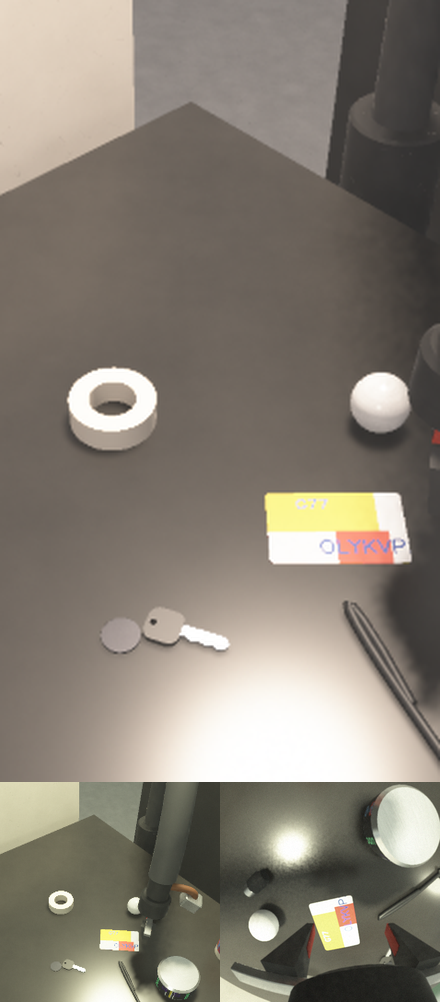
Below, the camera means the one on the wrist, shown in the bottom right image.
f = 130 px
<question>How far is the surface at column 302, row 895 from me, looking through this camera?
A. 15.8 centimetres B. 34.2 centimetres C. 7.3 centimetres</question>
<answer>A</answer>
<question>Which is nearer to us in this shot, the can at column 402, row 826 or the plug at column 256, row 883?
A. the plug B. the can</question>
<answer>B</answer>
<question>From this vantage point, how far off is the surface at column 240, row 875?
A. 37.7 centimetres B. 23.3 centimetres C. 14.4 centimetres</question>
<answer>C</answer>
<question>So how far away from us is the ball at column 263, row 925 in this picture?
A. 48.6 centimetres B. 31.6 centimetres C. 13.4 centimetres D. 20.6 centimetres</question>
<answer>C</answer>
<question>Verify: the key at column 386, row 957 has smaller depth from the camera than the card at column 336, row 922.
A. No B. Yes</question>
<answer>A</answer>
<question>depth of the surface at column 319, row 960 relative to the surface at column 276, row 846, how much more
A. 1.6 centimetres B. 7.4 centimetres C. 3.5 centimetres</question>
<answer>B</answer>
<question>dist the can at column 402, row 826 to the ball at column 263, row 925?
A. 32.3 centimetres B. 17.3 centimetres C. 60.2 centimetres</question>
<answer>B</answer>
